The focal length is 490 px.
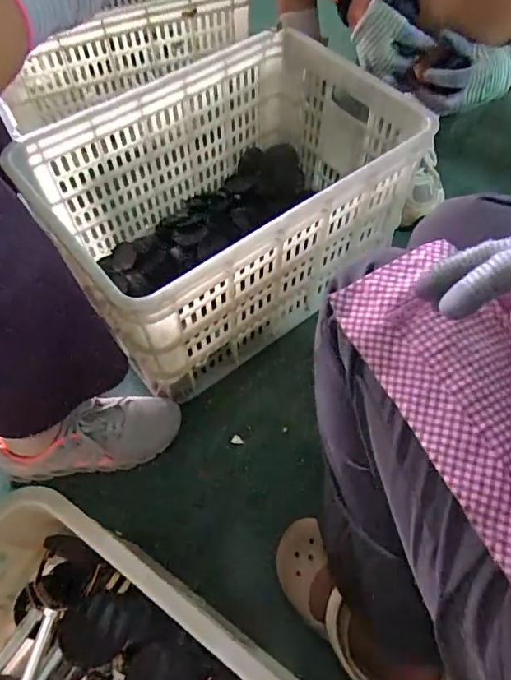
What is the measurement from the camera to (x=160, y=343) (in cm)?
64.3

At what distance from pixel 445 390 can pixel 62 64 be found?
1.04m

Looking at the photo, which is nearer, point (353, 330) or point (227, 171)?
point (353, 330)

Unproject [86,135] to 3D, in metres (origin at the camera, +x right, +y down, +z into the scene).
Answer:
(-0.270, -0.328, 0.773)

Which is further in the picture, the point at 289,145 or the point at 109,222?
the point at 289,145

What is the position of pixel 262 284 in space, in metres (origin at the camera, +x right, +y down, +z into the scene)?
(0.010, -0.081, 0.712)

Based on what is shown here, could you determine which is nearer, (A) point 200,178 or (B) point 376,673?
(B) point 376,673

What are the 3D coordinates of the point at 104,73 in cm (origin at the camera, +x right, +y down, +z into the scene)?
(-34.0, -59.9, 108.3)

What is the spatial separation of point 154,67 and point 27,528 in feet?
3.41

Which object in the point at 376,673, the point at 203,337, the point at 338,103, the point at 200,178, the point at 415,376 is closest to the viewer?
the point at 415,376

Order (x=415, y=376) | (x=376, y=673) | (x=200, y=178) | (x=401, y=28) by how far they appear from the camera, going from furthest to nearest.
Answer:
(x=200, y=178)
(x=401, y=28)
(x=376, y=673)
(x=415, y=376)

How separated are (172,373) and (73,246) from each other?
0.23 metres

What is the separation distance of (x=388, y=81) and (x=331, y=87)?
0.357ft

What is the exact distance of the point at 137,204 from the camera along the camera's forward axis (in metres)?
0.94

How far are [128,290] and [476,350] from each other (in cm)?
67.3

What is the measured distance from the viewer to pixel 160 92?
79.7 centimetres

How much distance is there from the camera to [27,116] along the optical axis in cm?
107.2

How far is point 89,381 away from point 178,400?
7.94 inches

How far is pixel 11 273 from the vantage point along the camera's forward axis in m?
0.54

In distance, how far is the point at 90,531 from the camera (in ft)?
1.40

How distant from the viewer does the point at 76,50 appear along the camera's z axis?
1.00 m

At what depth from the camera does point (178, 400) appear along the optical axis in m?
0.79

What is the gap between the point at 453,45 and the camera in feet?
2.64
